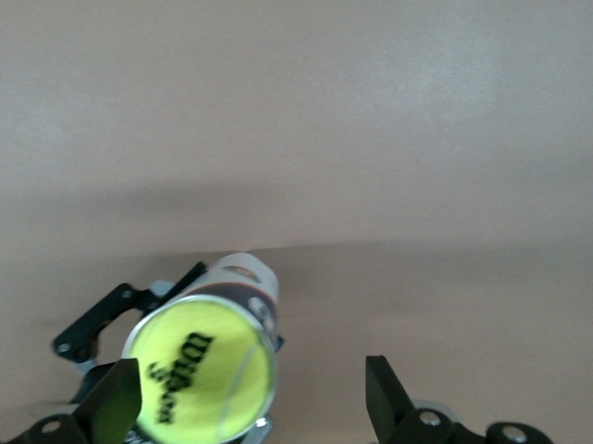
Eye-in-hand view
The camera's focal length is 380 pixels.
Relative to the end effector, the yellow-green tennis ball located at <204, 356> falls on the left.
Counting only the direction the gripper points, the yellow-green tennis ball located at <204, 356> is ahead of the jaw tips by 2.6cm.
